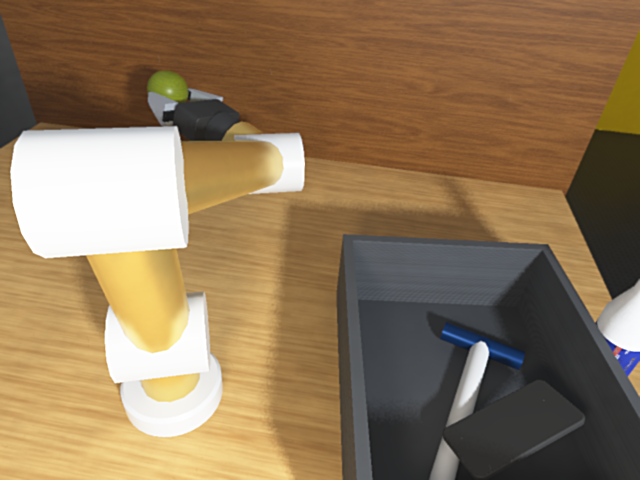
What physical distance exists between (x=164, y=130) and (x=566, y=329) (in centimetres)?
54.3

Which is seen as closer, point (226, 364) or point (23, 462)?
point (23, 462)

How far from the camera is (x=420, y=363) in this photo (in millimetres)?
655

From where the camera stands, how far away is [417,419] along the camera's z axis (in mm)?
588

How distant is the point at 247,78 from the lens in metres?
1.016

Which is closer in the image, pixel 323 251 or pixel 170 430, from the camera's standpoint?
pixel 170 430

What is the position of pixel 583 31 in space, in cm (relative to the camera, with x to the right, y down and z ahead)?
(47.7, -37.8, 86.2)

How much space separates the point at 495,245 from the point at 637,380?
0.265m

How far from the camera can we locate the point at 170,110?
75.1 cm

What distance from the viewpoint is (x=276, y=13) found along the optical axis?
927mm

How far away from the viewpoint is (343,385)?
567 mm

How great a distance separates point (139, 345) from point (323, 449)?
24.3 centimetres

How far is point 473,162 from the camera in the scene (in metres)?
1.049

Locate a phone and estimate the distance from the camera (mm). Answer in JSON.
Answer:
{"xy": [511, 429], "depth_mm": 529}

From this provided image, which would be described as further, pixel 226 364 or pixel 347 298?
pixel 226 364

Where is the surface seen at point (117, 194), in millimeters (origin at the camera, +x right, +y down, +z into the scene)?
(-130, -29, 305)

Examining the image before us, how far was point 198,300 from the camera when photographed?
1.691ft

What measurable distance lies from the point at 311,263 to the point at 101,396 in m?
0.372
